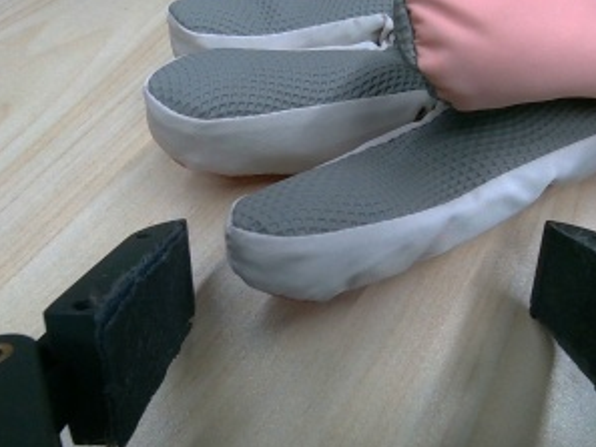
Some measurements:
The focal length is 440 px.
The spot at pixel [302, 385] has a depth from the camera of 97 mm.
Measured point to point, the spot at pixel [302, 385] and the spot at pixel [460, 203] are 52 mm apart.
The z-distance from the camera to the spot at pixel [548, 347] is 97 mm.
In this image, the depth of the spot at pixel [460, 203] is roughly 87 mm.
Measured from the camera, the spot at pixel [504, 197] is 90 mm away.
The spot at pixel [217, 263] sits 111 mm from the camera.
